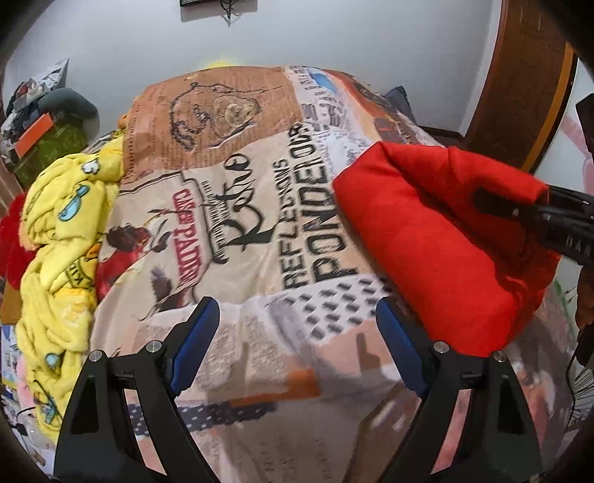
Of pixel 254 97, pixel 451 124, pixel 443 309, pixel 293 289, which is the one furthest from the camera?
pixel 451 124

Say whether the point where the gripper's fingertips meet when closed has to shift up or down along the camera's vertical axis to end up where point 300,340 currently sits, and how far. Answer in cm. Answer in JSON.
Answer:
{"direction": "down", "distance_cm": 4.5}

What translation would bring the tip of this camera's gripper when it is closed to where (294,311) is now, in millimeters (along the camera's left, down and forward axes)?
(2, 26, 54)

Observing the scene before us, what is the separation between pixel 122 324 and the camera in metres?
0.210

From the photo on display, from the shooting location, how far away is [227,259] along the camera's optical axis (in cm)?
24.4

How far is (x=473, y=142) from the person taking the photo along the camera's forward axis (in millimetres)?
1486

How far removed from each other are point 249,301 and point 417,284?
144 millimetres

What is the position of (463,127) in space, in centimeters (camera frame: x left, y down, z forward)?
(-160.9, -107.4, 156.3)

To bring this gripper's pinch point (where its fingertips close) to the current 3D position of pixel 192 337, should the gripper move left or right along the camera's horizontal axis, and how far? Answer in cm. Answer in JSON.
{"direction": "left", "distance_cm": 4.1}

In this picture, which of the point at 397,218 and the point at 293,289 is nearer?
the point at 397,218

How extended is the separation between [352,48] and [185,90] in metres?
1.185

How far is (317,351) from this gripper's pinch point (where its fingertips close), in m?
0.058

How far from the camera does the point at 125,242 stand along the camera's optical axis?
0.298 meters

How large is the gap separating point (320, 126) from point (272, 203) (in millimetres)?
193

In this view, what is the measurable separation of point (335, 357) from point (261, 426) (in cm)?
7.8

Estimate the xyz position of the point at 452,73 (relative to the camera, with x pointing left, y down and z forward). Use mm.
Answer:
(-1262, -1336, 1138)

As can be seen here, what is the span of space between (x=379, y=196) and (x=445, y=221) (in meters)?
0.065

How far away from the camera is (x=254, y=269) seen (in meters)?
0.222

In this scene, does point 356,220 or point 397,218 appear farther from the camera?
point 356,220

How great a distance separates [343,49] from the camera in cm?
101.6

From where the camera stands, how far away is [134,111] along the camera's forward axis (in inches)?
13.80

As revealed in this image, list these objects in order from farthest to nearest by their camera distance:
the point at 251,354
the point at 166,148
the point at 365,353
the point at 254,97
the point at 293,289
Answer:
the point at 254,97 → the point at 166,148 → the point at 293,289 → the point at 251,354 → the point at 365,353

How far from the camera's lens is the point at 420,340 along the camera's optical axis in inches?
2.87

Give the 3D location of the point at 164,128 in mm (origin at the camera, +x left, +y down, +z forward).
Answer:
(275, -229, 376)

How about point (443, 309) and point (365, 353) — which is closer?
point (443, 309)

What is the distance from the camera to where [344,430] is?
111mm

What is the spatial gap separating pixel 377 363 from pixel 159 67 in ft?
5.007
